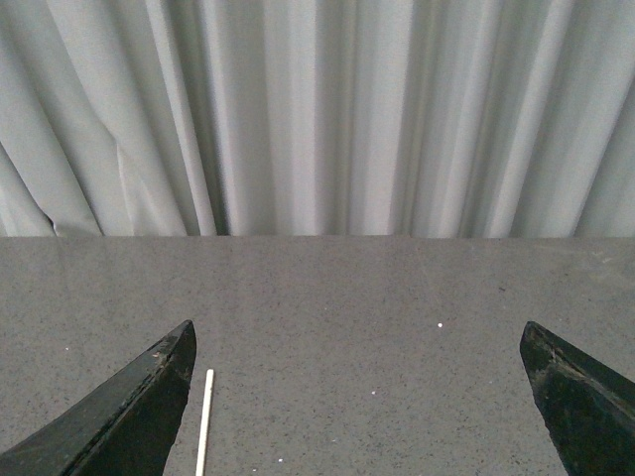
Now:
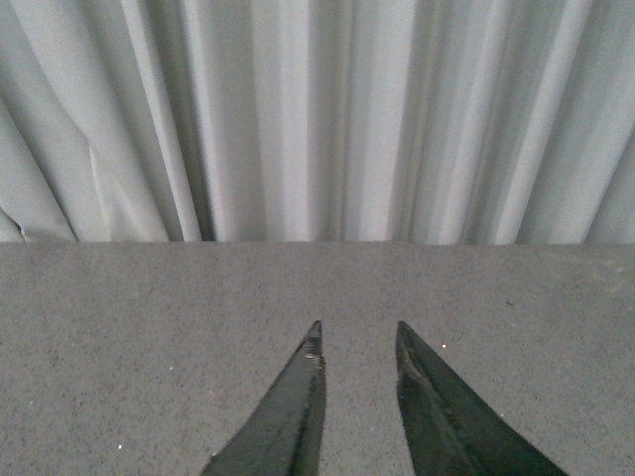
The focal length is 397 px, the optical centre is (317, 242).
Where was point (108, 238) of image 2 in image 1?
[132, 233]
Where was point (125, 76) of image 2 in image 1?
[150, 84]
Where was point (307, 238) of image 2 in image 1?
[314, 232]
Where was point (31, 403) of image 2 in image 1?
[71, 370]
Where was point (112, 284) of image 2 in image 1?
[137, 272]
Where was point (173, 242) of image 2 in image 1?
[190, 236]
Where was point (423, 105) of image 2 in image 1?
[421, 108]
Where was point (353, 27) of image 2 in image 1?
[356, 37]
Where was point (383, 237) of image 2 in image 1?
[385, 231]
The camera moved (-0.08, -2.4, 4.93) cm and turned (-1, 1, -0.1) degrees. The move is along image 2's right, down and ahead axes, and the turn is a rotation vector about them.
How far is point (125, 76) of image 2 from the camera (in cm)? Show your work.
Same point in image 1: (150, 84)
Lens distortion: small
Corrected for the turn = (150, 84) rotated by (1, -1, 0.1) degrees = (141, 74)
Disparity in x = 141 - 125 = 16 px
Pixels from centre = 141 - 317 = -176 px
Depth = (focal length * move right - pixels from centre * move ahead) / disparity = (397 * (-0.08) - (-176) * 4.93) / 16 = (-31.76 - (-867.68)) / 16 = 835.92 / 16 = 52.2 cm
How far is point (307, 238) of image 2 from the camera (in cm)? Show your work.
Same point in image 1: (314, 232)
Lens distortion: small
Corrected for the turn = (314, 232) rotated by (1, -1, 0.1) degrees = (307, 225)
Disparity in y = 225 - 238 = -13 px
Pixels from centre = 225 - 242 = -17 px
Depth = (focal length * move down - pixels from centre * move ahead) / disparity = (397 * (-2.4) - (-17) * 4.93) / (-13) = (-952.8 - (-83.81)) / (-13) = -868.99 / (-13) = 66.8 cm
